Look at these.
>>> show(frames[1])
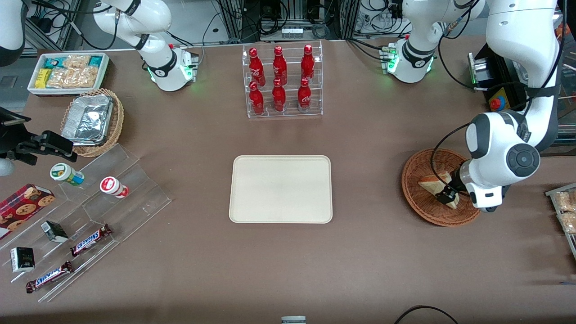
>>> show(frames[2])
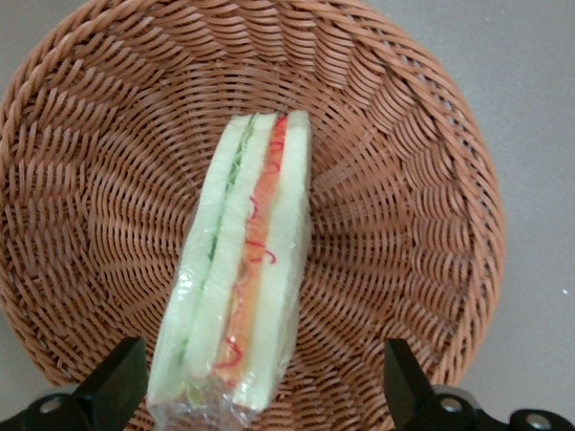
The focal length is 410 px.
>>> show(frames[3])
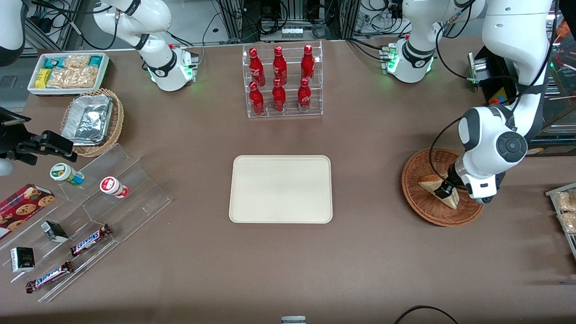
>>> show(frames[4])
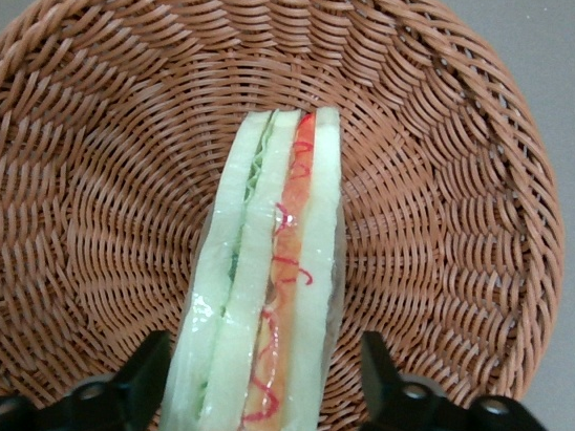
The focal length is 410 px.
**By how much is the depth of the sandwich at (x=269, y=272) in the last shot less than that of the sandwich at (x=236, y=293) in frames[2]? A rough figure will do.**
25 millimetres

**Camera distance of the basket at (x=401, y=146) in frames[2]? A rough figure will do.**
around 230 millimetres

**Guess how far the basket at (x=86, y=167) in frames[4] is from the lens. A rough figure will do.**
around 233 millimetres

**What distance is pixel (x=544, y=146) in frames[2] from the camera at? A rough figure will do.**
around 238 millimetres

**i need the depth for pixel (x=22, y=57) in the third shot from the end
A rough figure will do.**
around 271 millimetres

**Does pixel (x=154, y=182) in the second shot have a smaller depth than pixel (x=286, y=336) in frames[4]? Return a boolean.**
false

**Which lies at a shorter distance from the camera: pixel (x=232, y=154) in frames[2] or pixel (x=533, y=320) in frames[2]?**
pixel (x=232, y=154) in frames[2]

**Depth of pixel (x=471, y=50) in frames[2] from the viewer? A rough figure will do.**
around 232 millimetres

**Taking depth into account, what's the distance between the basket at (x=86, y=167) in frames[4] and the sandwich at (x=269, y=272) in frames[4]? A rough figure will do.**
around 147 millimetres

